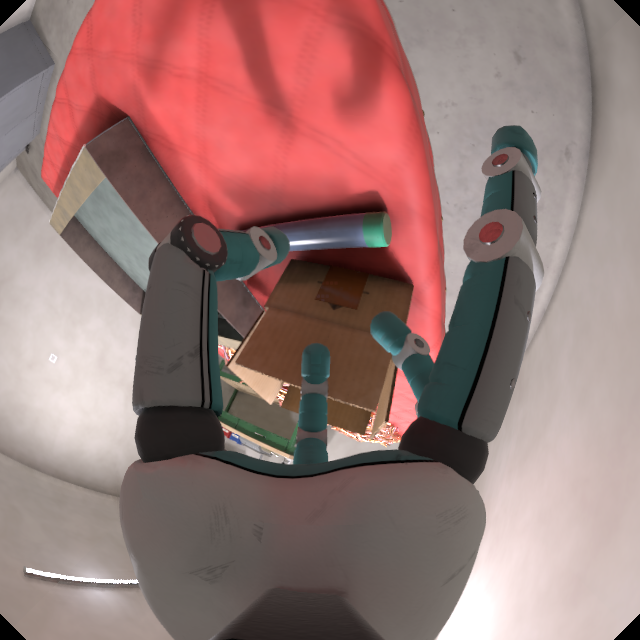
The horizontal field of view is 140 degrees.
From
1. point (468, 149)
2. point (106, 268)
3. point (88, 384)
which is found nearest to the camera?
point (468, 149)

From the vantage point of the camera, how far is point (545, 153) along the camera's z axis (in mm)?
351

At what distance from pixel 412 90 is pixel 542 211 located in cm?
61.4

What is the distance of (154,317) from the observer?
0.154ft

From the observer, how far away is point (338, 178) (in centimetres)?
20.8

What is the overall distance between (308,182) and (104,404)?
11.649ft

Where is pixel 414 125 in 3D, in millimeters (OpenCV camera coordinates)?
(71, -147, 150)

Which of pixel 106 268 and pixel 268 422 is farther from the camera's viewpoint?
pixel 268 422

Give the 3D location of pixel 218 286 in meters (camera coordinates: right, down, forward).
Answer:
(-0.156, -0.051, 0.379)

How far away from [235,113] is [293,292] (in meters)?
0.20

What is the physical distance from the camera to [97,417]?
2.21 m

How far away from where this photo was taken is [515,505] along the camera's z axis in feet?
1.86

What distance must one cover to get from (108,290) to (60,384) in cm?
125.8

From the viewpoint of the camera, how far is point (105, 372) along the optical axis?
2.35 metres

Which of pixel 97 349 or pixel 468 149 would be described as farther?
pixel 97 349

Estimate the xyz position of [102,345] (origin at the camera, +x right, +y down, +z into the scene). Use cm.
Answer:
(-255.6, 30.0, 232.1)

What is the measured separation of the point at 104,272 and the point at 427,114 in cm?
92.5

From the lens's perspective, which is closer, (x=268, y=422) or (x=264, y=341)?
(x=264, y=341)

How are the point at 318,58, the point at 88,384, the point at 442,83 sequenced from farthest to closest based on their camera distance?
the point at 88,384
the point at 442,83
the point at 318,58

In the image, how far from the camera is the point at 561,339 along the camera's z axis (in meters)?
0.56

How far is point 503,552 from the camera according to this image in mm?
464

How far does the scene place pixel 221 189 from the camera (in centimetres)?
26.2

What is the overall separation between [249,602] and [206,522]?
1.5 centimetres
